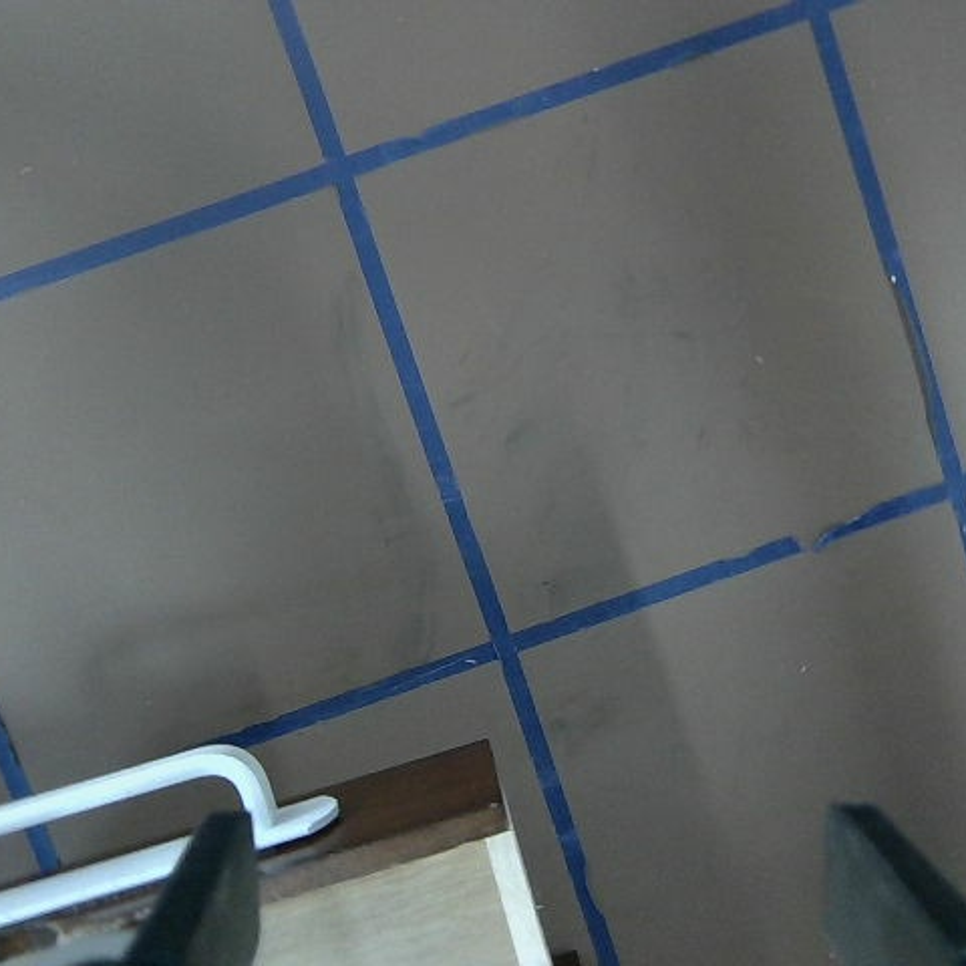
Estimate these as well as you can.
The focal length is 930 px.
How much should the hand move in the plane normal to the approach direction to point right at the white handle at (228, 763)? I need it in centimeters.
It's 8.9 centimeters left and 4.6 centimeters down.
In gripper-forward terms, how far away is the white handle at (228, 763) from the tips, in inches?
Approximately 5.5 inches.
